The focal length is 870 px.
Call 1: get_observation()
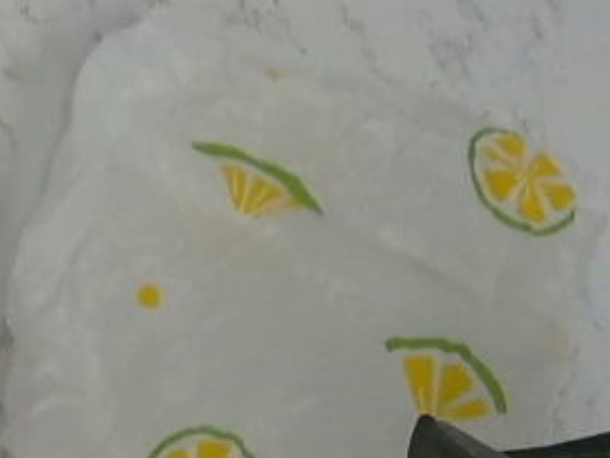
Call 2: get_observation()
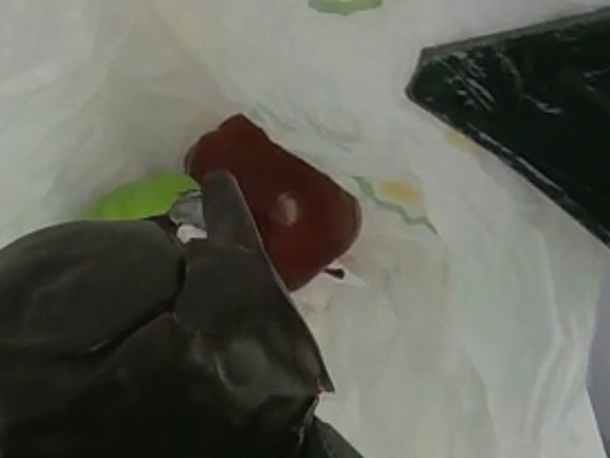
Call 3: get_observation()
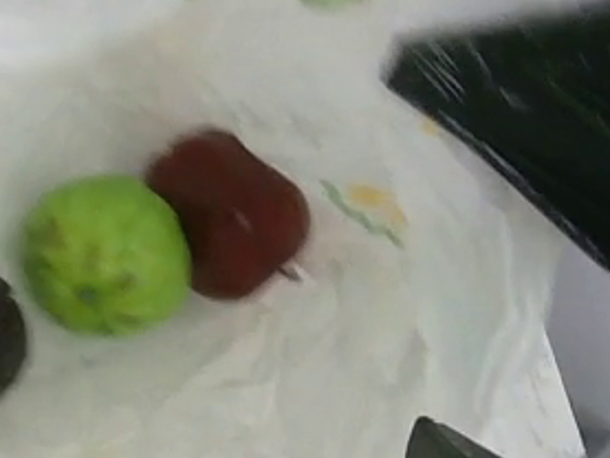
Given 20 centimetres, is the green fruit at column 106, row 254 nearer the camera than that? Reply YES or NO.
NO.
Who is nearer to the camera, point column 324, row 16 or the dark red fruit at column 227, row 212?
Point column 324, row 16.
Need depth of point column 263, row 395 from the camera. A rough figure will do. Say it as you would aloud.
Forty-seven centimetres.
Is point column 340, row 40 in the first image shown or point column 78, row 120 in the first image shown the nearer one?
Point column 78, row 120 in the first image shown.
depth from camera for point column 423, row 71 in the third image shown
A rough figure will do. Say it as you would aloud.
Twenty-three centimetres.
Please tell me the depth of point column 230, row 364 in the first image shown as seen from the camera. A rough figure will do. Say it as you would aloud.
Forty centimetres.
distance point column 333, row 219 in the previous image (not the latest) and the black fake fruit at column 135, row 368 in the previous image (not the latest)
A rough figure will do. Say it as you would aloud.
Twenty-seven centimetres.
